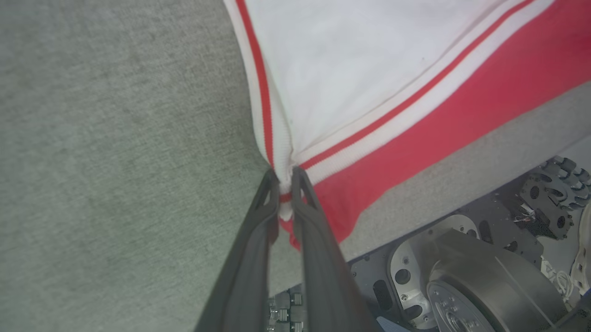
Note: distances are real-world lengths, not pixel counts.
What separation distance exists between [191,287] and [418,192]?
0.455 feet

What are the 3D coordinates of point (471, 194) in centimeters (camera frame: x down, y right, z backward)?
(2.3, 11.1, -14.2)

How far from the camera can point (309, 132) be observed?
10.8 cm

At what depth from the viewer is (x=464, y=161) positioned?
135mm

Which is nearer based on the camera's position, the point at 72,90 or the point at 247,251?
the point at 247,251

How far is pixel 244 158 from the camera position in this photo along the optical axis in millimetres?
105

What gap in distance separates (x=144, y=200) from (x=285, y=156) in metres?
0.067

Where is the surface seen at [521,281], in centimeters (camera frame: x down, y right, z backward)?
(14.8, 26.8, -25.4)

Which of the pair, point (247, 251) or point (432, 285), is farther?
point (432, 285)

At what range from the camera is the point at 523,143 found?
13.7 cm

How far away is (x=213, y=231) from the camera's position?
110mm

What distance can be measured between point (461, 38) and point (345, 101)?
7.0cm

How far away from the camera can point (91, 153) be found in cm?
9.2

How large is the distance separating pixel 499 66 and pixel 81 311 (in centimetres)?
25.5

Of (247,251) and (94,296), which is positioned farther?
(94,296)

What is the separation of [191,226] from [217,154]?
38mm

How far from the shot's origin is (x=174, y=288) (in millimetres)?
114

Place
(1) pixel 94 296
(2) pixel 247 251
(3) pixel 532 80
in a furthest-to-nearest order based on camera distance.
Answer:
(3) pixel 532 80, (1) pixel 94 296, (2) pixel 247 251

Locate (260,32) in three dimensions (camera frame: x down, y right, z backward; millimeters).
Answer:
(-53, -15, -94)

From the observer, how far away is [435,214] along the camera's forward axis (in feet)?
0.469

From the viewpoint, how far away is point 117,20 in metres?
0.085

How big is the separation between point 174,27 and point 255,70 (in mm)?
36

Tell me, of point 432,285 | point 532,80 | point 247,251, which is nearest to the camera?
point 247,251
